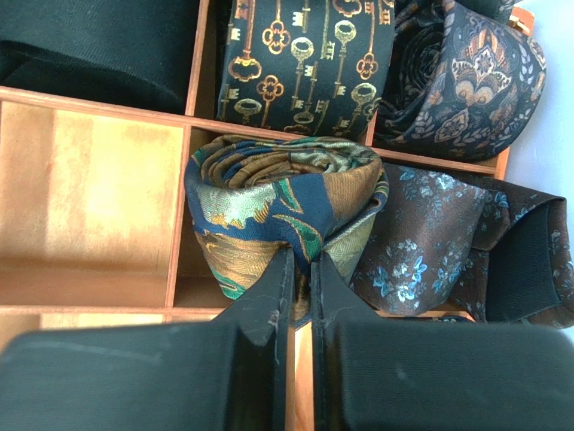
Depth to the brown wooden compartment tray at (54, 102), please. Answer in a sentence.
The camera sees the brown wooden compartment tray at (54, 102) at a depth of 15.5 cm.
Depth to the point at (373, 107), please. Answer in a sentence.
The camera sees the point at (373, 107) at a depth of 16.9 cm.
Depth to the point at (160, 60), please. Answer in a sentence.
The camera sees the point at (160, 60) at a depth of 14.7 cm.
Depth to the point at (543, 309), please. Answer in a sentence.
The camera sees the point at (543, 309) at a depth of 15.8 cm.
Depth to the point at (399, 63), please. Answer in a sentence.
The camera sees the point at (399, 63) at a depth of 22.1 cm.
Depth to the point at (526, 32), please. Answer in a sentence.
The camera sees the point at (526, 32) at a depth of 20.3 cm.
